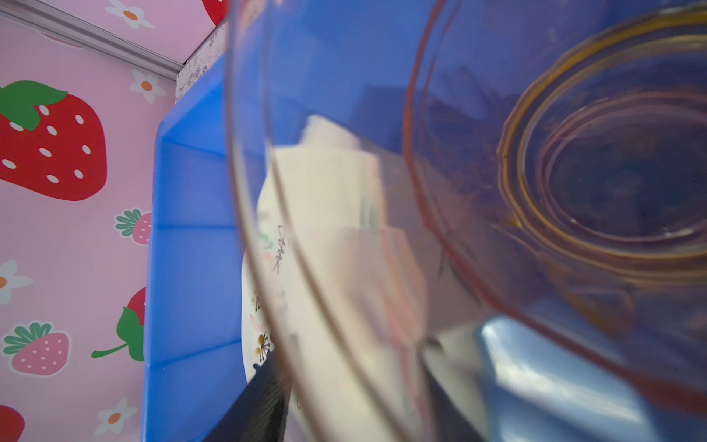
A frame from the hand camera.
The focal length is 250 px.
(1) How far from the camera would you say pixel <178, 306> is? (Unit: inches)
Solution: 7.6 in.
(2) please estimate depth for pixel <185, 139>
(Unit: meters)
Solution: 0.188 m.
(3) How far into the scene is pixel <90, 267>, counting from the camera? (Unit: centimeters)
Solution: 47.2 cm.
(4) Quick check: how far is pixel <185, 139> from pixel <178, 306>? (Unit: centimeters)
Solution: 12.1 cm.
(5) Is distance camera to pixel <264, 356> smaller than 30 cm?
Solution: Yep.
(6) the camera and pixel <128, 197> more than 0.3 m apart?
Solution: Yep.
